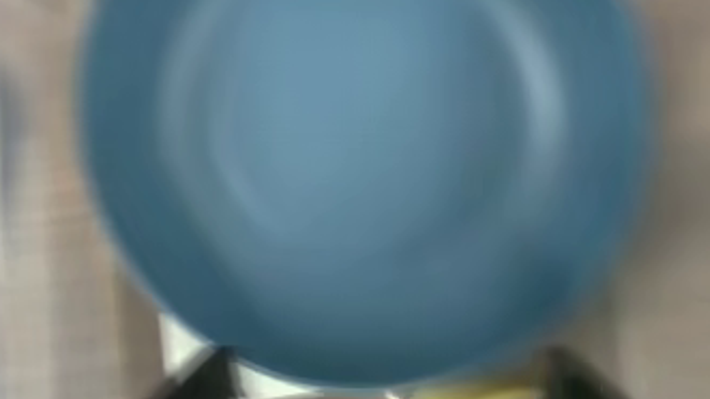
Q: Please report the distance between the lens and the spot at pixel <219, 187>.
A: In this image, the depth of the spot at pixel <219, 187> is roughly 27.8 cm.
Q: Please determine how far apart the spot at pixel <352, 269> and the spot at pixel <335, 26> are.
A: The distance of the spot at pixel <352, 269> from the spot at pixel <335, 26> is about 10.0 cm.
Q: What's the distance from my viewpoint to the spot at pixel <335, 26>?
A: The spot at pixel <335, 26> appears at a camera distance of 28.7 cm.
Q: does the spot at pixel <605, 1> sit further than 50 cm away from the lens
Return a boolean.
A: false
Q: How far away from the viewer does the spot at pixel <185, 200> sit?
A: The spot at pixel <185, 200> sits 27.1 cm from the camera.
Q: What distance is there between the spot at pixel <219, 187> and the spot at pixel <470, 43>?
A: As the crow flies, the spot at pixel <219, 187> to the spot at pixel <470, 43> is 11.9 cm.
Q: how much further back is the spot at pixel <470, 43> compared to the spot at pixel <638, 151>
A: The front-to-back separation from the spot at pixel <638, 151> back to the spot at pixel <470, 43> is 3.9 cm.
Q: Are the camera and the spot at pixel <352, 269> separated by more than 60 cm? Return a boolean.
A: false
